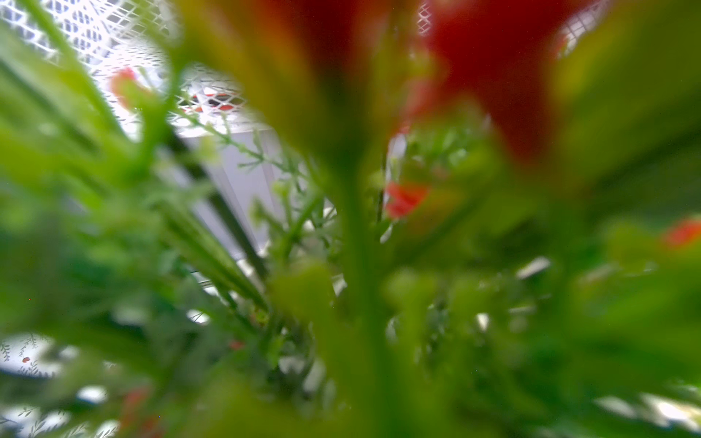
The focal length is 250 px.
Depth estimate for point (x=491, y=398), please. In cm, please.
8.1 centimetres from the camera.
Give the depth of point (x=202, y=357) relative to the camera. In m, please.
Roughly 0.095 metres from the viewpoint.
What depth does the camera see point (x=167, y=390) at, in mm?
84 millimetres, roughly.
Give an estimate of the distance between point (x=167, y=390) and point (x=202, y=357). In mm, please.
approx 13 millimetres
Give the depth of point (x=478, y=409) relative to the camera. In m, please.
Maybe 0.081 metres.
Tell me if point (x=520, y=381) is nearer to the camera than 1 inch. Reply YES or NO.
NO
